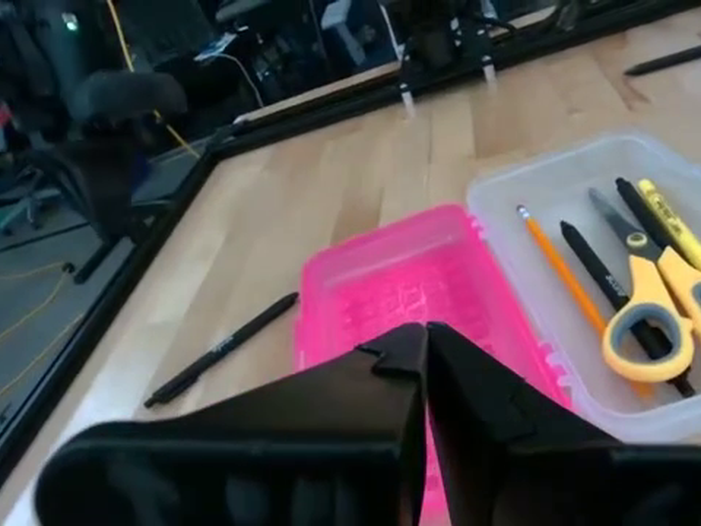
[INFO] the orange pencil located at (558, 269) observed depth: 30 centimeters
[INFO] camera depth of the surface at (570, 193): 35 centimeters
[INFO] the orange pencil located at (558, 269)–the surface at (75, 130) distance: 33 centimeters
